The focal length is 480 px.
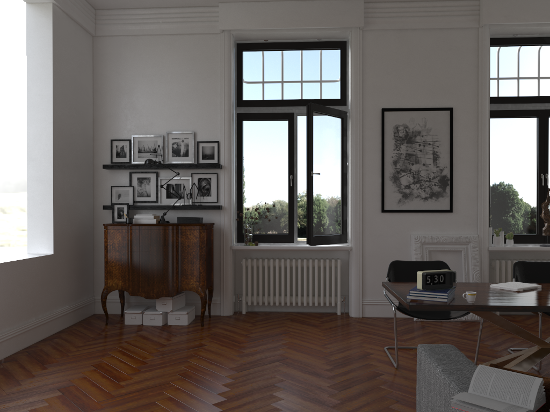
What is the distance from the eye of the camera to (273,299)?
20.6 feet

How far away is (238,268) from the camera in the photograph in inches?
258

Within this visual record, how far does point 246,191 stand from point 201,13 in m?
2.37

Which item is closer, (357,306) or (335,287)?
(357,306)

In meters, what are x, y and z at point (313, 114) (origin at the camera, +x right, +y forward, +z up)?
(0.48, 5.88, 1.26)

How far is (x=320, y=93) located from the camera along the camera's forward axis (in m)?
6.38

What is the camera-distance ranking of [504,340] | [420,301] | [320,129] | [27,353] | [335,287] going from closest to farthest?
[420,301], [27,353], [504,340], [320,129], [335,287]

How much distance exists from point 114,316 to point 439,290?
4361 mm

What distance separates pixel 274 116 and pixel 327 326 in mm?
2827

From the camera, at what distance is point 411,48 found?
6025mm

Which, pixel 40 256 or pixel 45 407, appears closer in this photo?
pixel 45 407

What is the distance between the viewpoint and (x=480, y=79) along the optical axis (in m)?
5.95

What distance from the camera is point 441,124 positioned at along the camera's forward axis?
6000 millimetres

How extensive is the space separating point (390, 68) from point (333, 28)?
0.88 meters

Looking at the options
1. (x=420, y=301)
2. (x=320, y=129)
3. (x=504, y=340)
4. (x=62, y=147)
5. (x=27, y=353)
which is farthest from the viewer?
(x=320, y=129)

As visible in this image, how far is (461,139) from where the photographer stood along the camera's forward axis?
6.00 metres

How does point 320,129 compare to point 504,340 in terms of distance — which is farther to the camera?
point 320,129

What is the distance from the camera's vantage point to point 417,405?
2490mm

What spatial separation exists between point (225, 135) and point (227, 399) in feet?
11.9

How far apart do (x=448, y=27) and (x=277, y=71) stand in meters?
2.21

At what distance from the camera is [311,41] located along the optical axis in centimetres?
636

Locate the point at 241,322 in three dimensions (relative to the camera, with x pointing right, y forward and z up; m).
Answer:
(-0.40, 5.78, -1.29)

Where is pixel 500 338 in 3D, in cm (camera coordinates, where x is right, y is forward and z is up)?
(239, 504, -130)
